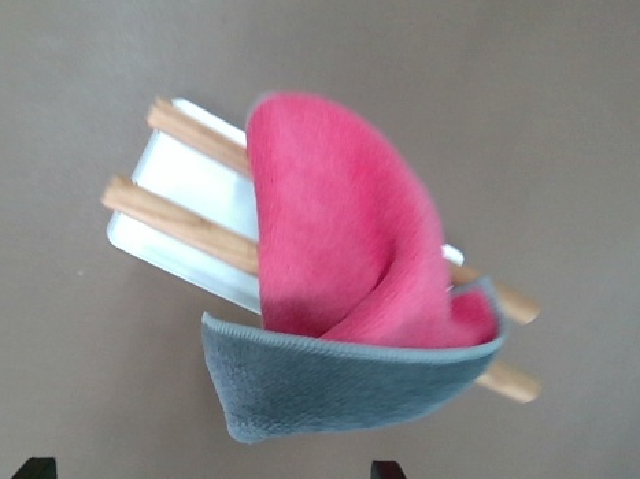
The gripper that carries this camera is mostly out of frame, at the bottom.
sideways + vertical offset from gripper axis to the towel at column 341, row 236
Answer in cm. Count right and up as positive.
Answer:
[5.1, 7.1]
By how much should the gripper move forward to bring its tips level with the towel at column 341, row 236 in cm?
Answer:
8.3
